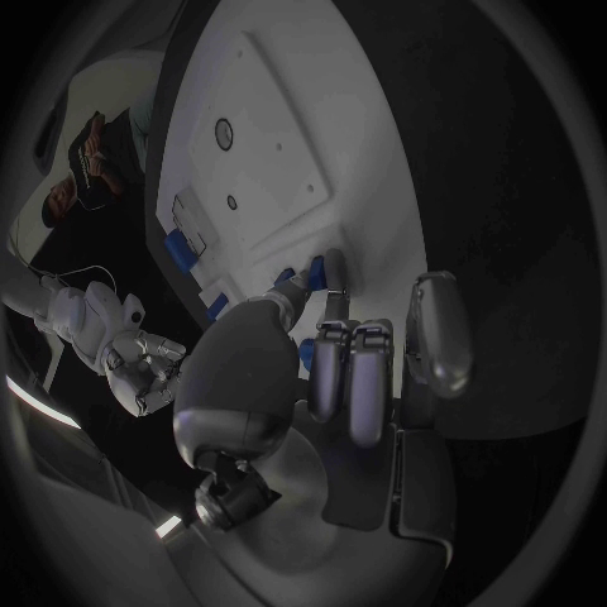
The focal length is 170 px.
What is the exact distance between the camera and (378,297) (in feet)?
0.450

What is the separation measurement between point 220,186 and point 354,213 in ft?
0.401

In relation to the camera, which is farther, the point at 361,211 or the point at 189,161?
the point at 189,161

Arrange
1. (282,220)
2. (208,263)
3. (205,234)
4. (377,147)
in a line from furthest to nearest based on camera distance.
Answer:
(208,263) → (205,234) → (282,220) → (377,147)

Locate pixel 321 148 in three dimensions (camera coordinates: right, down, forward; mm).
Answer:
(10, -79, 91)

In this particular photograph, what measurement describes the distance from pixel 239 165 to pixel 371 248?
11.5 cm

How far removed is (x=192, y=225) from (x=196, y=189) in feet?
0.119

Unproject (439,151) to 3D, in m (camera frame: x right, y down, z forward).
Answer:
(0.076, -0.070, 0.064)

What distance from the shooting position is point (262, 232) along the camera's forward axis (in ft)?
0.475

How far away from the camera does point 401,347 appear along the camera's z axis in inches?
6.08

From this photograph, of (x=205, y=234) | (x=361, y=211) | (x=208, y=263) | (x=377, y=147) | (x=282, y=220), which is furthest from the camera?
(x=208, y=263)

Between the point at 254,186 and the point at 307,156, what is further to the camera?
the point at 254,186

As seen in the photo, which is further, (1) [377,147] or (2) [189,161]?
(2) [189,161]

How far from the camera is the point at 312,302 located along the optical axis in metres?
0.180

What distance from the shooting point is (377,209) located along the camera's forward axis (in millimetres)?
98

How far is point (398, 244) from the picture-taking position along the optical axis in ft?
0.341

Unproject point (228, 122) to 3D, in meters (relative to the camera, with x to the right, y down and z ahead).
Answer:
(-0.059, -0.110, 0.093)

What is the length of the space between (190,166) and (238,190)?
0.295ft

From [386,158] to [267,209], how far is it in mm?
92

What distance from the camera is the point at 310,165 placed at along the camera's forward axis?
0.305 feet

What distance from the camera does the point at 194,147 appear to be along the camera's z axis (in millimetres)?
117

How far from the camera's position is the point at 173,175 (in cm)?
16.4

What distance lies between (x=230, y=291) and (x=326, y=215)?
0.174 m
